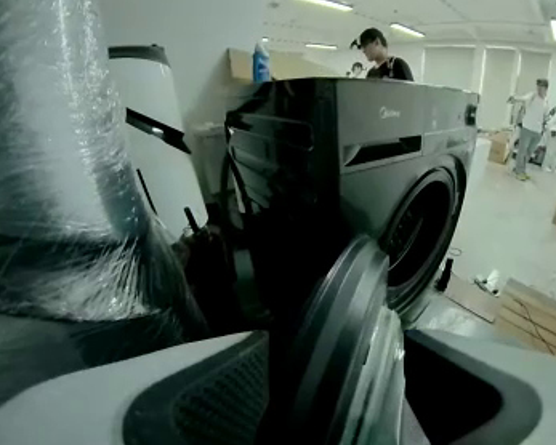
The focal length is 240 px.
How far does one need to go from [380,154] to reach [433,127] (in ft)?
0.527

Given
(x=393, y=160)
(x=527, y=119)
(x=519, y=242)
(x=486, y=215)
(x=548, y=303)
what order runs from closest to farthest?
(x=393, y=160)
(x=548, y=303)
(x=519, y=242)
(x=486, y=215)
(x=527, y=119)

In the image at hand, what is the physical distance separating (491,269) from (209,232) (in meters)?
1.850

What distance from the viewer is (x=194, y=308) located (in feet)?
1.395

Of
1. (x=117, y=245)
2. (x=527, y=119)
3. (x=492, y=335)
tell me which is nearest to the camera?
(x=117, y=245)

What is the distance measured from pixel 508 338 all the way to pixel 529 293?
60.6 cm

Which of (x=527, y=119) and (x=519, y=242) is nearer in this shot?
(x=519, y=242)

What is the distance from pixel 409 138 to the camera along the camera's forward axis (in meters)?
0.367

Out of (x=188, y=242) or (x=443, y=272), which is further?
(x=443, y=272)

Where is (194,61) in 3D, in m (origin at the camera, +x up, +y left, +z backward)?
(0.957, 0.547, -1.329)

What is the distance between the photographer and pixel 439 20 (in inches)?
125.43

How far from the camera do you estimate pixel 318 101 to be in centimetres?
30.9

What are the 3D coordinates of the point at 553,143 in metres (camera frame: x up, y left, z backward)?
(1.479, -4.865, -2.460)

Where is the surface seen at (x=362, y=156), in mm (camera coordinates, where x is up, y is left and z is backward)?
(102, -125, -341)

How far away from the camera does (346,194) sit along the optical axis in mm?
362

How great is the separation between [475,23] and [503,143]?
99.54 inches

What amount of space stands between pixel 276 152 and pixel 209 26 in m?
1.391

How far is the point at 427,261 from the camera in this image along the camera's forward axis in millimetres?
705

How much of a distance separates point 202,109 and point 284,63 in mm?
669

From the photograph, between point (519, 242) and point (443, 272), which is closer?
point (443, 272)

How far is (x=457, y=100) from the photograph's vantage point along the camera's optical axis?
1.325 ft

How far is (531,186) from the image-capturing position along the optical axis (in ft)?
7.700

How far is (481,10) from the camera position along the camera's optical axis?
7.471ft
